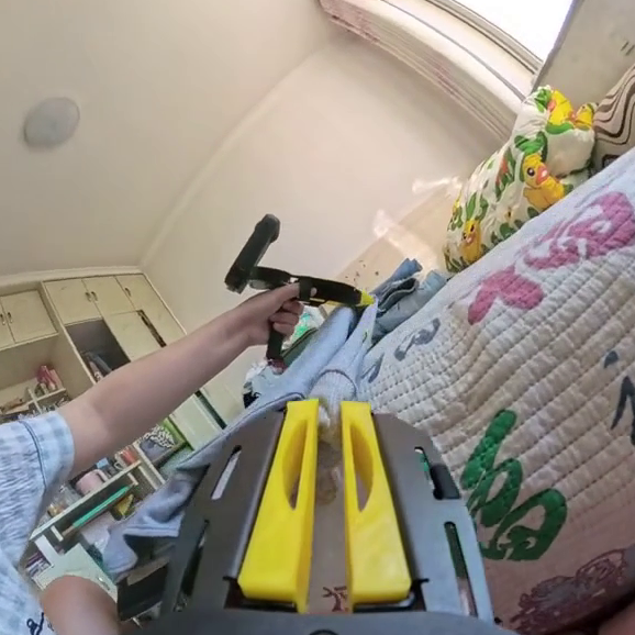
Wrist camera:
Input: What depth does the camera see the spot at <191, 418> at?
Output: 8.9 feet
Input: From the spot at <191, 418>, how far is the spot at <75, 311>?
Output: 5.2 feet
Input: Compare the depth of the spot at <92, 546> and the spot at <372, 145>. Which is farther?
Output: the spot at <372, 145>
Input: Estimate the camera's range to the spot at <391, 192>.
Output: 8.4 feet
